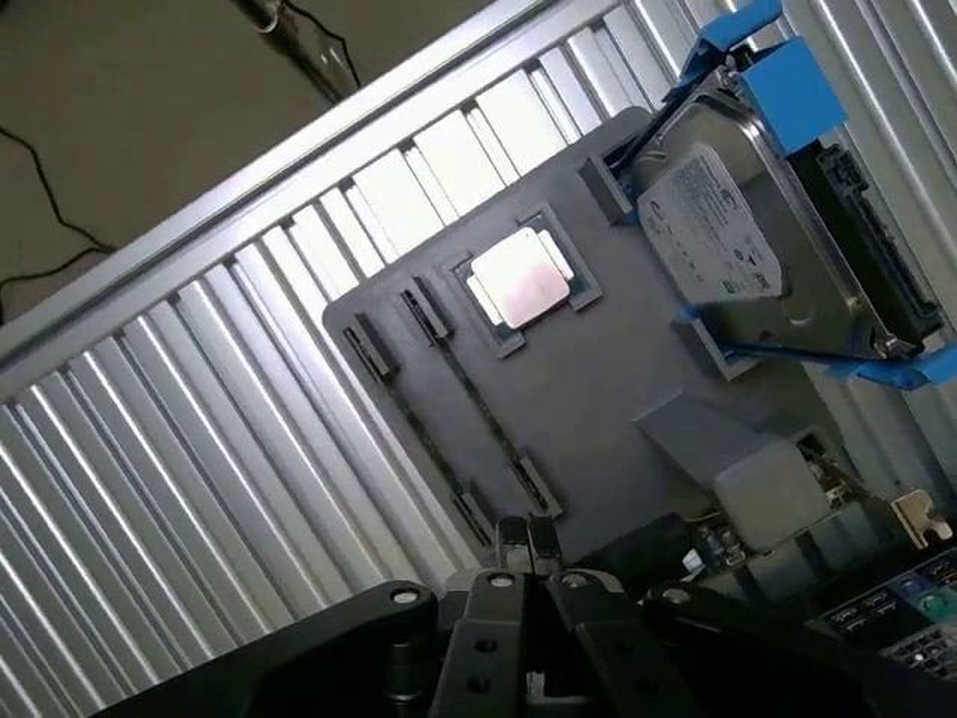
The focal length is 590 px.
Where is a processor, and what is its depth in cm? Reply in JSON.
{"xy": [522, 278], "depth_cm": 30.2}
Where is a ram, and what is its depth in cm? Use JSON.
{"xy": [485, 409], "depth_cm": 32.1}
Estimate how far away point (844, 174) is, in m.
0.162
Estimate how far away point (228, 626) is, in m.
0.352
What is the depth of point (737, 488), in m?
0.183
